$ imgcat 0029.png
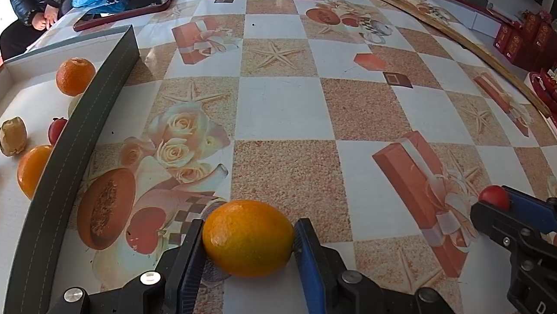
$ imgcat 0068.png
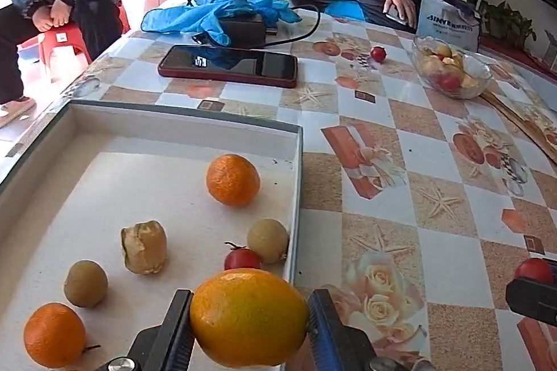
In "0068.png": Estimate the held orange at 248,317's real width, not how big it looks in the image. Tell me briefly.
Probably around 36 mm.
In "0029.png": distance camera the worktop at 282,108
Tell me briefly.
Roughly 178 mm.
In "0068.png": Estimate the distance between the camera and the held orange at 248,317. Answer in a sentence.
The held orange at 248,317 sits about 96 mm away.
